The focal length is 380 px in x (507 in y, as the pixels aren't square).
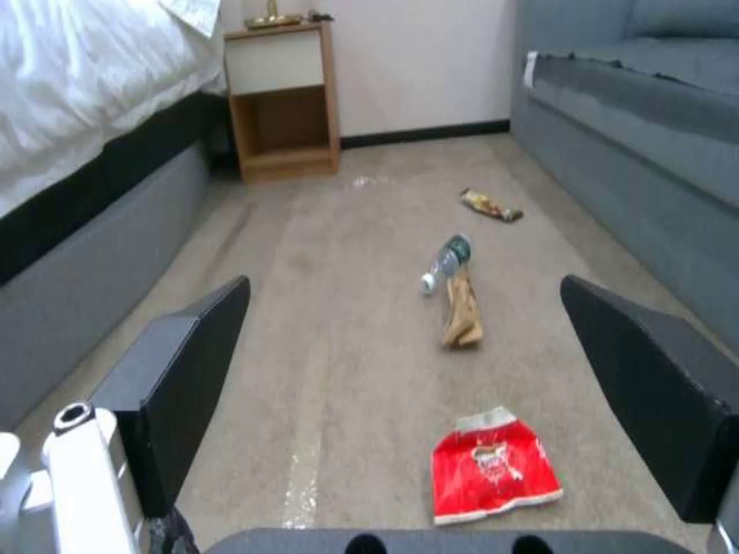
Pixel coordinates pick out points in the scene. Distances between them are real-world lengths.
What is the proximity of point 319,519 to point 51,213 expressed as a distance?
67.8 centimetres

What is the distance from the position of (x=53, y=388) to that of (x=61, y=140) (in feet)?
1.171

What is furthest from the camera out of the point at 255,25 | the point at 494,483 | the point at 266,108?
the point at 266,108

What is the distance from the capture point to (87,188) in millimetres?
817

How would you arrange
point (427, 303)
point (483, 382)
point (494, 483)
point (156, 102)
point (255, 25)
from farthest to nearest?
1. point (255, 25)
2. point (156, 102)
3. point (427, 303)
4. point (483, 382)
5. point (494, 483)

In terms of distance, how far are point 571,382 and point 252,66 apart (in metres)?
1.353

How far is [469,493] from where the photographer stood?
46.8 cm

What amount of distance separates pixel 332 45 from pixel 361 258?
1.036 m

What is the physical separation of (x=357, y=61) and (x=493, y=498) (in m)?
1.611

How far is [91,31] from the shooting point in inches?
32.08

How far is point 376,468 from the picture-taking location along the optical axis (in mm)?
543

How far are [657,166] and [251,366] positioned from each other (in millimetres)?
880

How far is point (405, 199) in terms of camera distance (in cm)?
131.8

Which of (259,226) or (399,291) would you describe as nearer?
(399,291)

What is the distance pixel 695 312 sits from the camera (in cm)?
71.6

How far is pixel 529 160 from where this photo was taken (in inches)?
59.43

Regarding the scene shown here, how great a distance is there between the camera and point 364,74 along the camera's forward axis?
5.777 feet

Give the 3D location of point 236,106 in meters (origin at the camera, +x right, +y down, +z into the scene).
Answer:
(-0.544, -0.526, 1.514)

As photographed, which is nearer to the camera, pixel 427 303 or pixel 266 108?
pixel 427 303

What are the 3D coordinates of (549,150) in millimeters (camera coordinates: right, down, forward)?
(625, -343, 1321)

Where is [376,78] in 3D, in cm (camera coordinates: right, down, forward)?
(2.4, -71.3, 176.6)

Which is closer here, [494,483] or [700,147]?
[494,483]

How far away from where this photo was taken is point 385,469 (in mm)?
540
